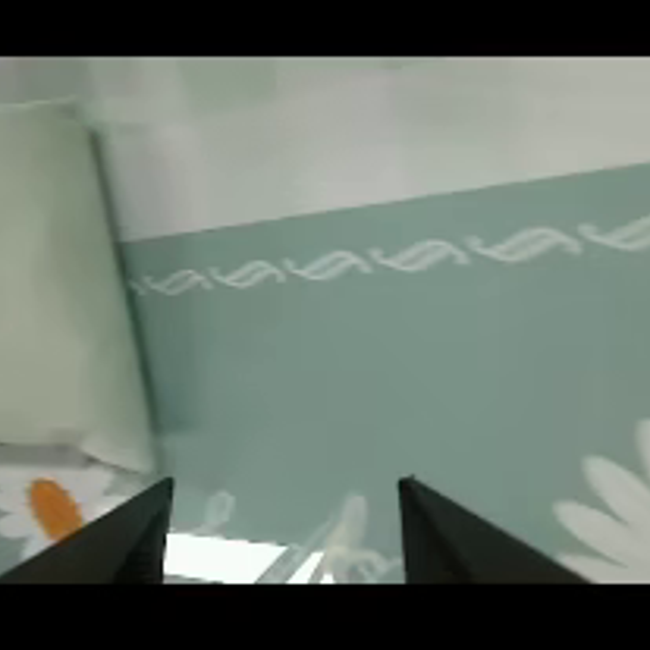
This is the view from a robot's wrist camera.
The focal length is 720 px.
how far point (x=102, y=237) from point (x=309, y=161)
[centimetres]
10.6

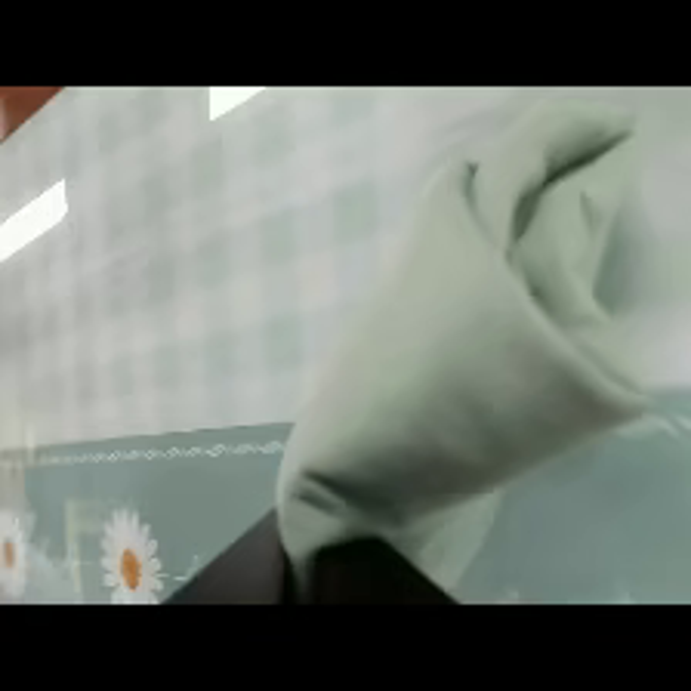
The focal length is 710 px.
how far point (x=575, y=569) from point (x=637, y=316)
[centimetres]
13.4

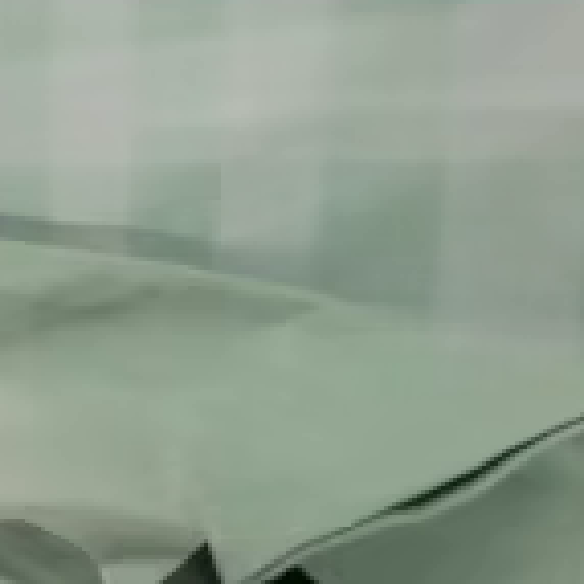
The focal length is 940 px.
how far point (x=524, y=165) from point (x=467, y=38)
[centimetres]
3.7

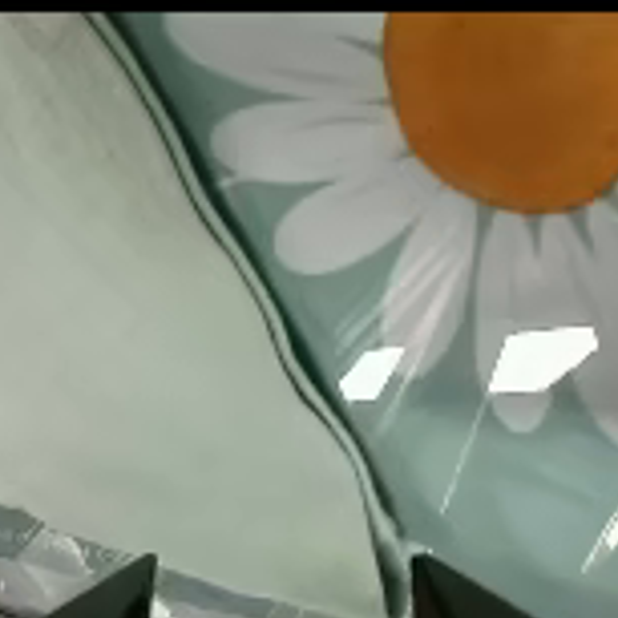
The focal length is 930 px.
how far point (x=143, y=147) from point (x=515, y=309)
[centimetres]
7.8

